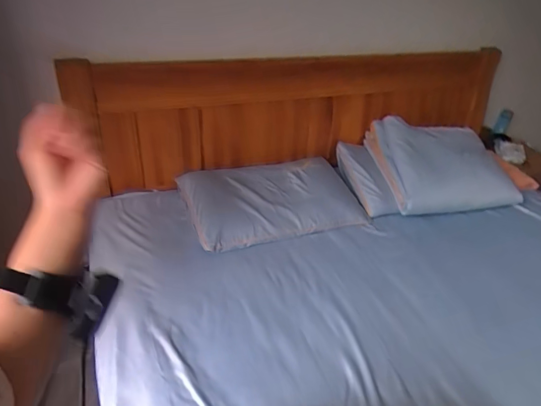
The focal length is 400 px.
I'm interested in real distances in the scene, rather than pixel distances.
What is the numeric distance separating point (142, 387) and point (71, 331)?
59.0 cm

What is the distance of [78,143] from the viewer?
422 mm

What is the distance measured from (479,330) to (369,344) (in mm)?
345

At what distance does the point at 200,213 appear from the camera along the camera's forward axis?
1.39 meters

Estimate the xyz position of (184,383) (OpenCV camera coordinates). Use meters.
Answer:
(-0.202, 0.420, 0.942)

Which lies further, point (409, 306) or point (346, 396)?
point (409, 306)

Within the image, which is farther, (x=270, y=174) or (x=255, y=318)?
(x=270, y=174)

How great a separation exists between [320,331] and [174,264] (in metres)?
0.48

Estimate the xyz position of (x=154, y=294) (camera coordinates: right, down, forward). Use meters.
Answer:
(-0.326, 0.258, 1.138)

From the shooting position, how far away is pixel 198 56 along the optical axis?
1453 mm

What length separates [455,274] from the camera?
52.24 inches

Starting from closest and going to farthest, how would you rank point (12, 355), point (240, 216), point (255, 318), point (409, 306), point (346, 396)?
point (12, 355) → point (346, 396) → point (255, 318) → point (409, 306) → point (240, 216)

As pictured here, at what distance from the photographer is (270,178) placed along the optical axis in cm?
145.8

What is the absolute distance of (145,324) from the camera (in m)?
1.06

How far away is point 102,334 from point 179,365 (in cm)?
21.5

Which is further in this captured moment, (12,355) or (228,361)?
(228,361)

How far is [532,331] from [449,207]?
1.698 ft

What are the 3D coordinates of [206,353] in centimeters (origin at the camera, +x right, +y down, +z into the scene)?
(-16.1, 37.9, 101.7)

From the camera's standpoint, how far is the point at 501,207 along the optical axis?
5.117 ft

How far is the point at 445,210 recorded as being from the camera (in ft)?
5.05

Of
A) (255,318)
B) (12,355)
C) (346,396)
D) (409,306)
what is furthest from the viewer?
(409,306)

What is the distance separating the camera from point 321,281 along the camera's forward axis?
4.103ft

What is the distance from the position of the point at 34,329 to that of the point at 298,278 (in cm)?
92.5
